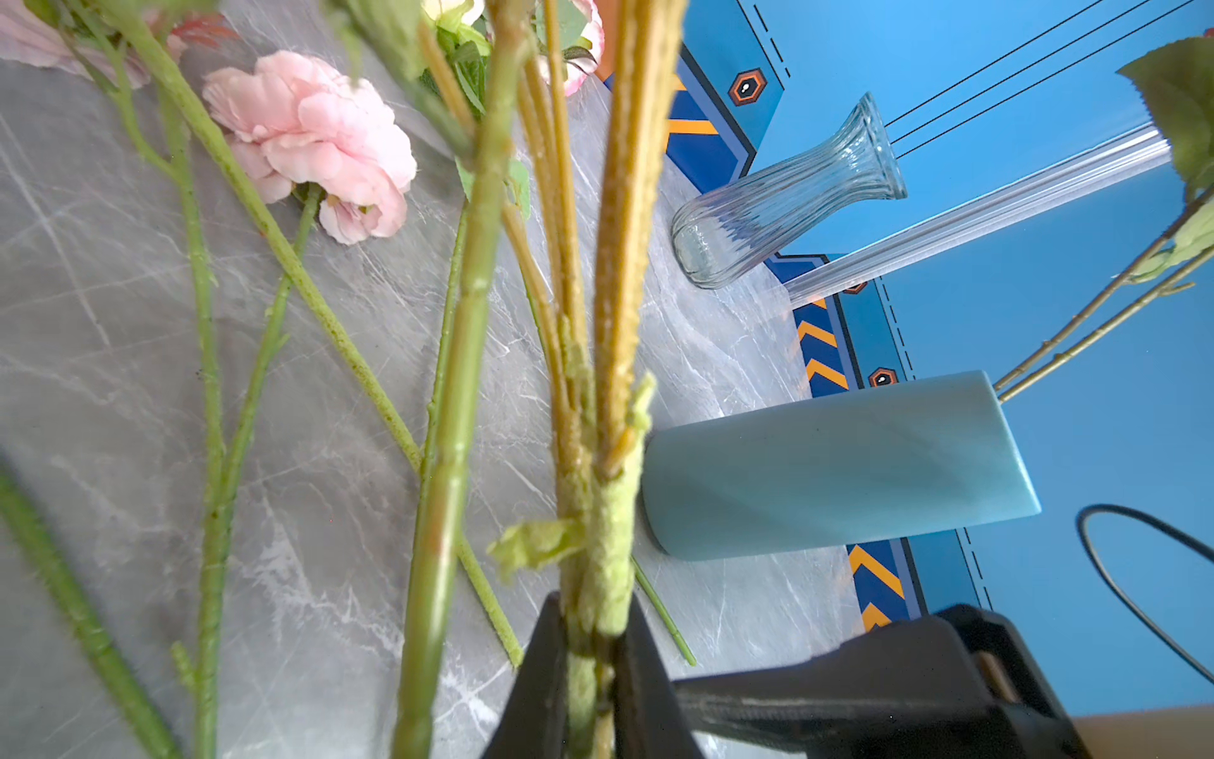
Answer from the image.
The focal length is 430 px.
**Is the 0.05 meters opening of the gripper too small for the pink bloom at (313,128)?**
Yes.

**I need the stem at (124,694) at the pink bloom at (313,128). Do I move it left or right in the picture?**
Right.

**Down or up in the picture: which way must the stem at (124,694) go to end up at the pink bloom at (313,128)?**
Up.

